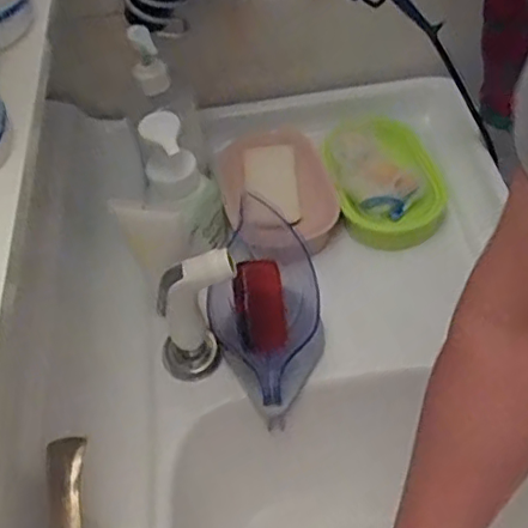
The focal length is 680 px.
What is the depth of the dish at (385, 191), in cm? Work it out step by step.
Opposite edges: (368, 116), (411, 247)
Actual size ≈ 14.1 cm
Apparent size = √((411 − 368)² + (247 − 116)²) = 138 px
Depth = focal length × actual size / apparent size = 680 × 14.1 / 138 = 69.5 cm
